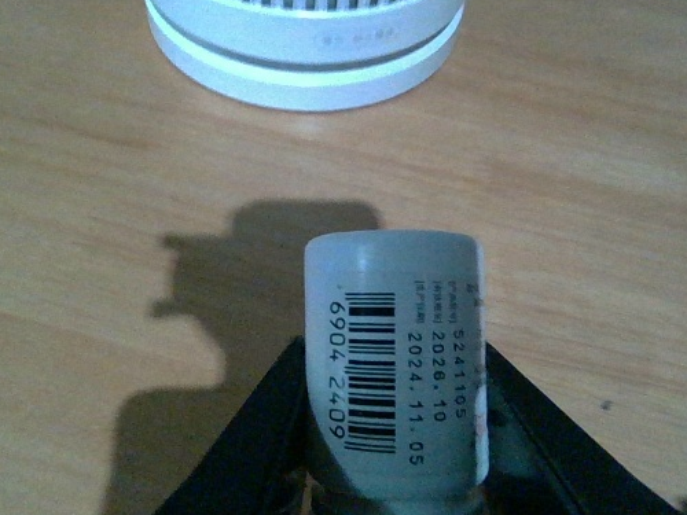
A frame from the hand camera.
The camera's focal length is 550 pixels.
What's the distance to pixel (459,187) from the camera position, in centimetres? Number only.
20.5
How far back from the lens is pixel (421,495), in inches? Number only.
3.1
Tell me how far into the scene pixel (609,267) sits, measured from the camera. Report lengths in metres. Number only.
0.188
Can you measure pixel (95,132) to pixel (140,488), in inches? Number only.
5.3
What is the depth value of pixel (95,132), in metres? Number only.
0.208
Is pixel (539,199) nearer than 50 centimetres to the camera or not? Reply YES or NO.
YES.
